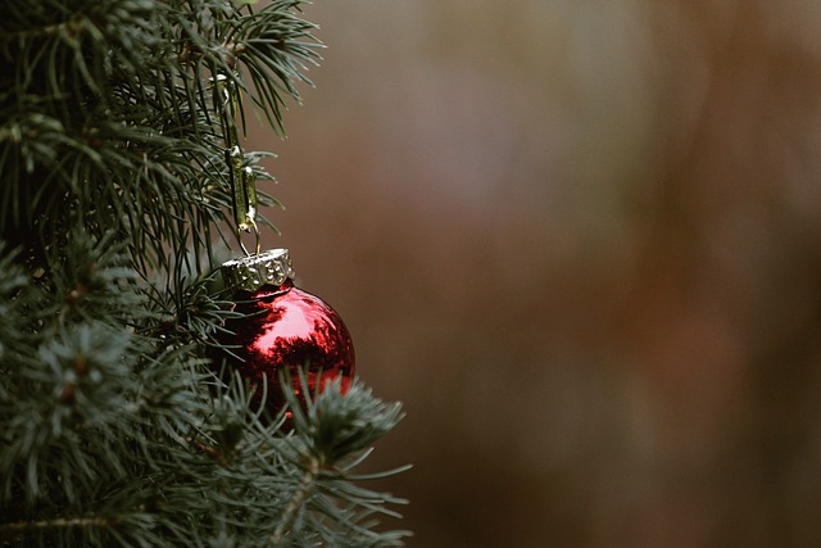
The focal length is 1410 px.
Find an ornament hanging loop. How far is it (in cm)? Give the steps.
Position in the image: (237, 162)
Endpoints: (223, 75), (250, 254)
Size in the image = √((250 - 223)² + (254 - 75)²) = 181 px
Physical size ≈ 4.9 cm
Distance from the camera = focal length × physical size / size in the image = 1410 × 4.9 / 181 = 38.2 cm
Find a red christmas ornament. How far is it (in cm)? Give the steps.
Position in the image: (282, 330)
Endpoints: (239, 259), (320, 389)
Size in the image = √((320 - 239)² + (389 - 259)²) = 153 px
Physical size ≈ 4.0 cm
Distance from the camera = focal length × physical size / size in the image = 1410 × 4.0 / 153 = 36.9 cm
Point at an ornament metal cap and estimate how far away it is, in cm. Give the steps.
Position in the image: (258, 270)
Endpoints: (222, 276), (290, 263)
Size in the image = √((290 - 222)² + (276 - 263)²) = 69 px
Physical size ≈ 1.8 cm
Distance from the camera = focal length × physical size / size in the image = 1410 × 1.8 / 69 = 36.8 cm
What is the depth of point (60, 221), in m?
0.336
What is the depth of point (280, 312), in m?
0.371
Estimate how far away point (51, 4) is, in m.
0.303
